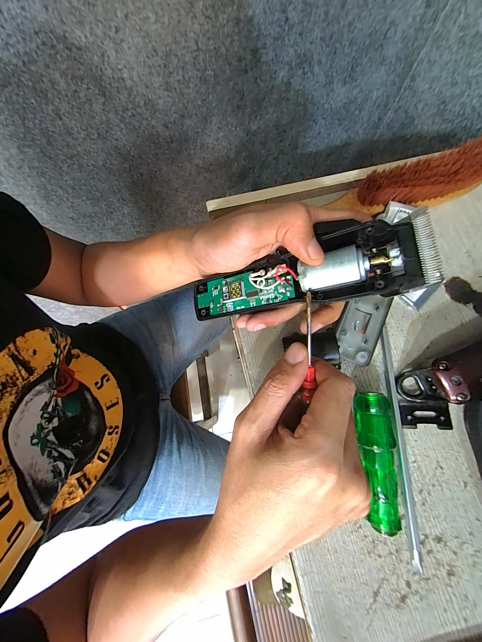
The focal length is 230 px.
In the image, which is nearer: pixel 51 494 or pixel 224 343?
pixel 51 494

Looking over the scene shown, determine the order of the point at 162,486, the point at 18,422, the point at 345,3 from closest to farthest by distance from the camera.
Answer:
the point at 18,422 < the point at 345,3 < the point at 162,486

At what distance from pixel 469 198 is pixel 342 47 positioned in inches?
11.59

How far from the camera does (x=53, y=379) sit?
0.893 feet

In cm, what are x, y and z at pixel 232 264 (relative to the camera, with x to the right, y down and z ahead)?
(-0.6, -4.0, 16.5)

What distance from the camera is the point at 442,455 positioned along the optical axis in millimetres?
186

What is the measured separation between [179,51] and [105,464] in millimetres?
570

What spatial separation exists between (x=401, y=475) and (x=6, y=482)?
1.045ft

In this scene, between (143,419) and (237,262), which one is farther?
(143,419)

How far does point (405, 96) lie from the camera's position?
1.157ft

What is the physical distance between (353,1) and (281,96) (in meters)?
0.118

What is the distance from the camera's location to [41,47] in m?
0.259

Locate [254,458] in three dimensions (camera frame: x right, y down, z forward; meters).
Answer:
(0.008, 0.084, 0.142)

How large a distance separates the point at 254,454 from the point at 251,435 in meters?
0.011

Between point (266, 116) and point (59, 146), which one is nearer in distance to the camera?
point (59, 146)

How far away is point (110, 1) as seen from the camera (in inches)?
9.51

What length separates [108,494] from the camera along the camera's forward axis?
396 millimetres

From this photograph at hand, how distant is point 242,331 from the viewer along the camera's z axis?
0.219 m

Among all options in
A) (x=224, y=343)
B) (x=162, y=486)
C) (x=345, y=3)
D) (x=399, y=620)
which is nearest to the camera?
(x=399, y=620)

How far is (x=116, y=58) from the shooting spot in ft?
0.930

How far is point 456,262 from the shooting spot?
0.746 feet

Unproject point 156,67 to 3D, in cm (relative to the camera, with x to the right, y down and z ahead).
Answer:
(-10.8, -32.5, 29.9)

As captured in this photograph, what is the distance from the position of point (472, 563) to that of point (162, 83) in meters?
0.584
